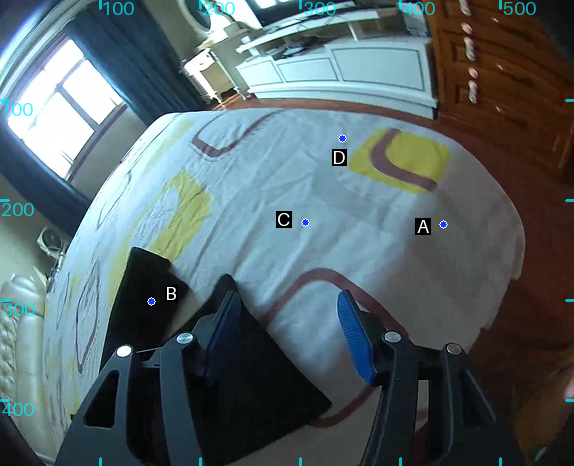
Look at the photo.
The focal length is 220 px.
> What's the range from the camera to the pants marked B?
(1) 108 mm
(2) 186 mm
(2) 186 mm
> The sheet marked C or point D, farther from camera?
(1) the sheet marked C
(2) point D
(2) point D
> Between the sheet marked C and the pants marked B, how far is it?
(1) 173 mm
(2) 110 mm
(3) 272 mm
(1) 173 mm
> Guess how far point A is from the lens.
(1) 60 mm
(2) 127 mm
(2) 127 mm
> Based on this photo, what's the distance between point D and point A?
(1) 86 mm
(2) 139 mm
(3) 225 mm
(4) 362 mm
(2) 139 mm
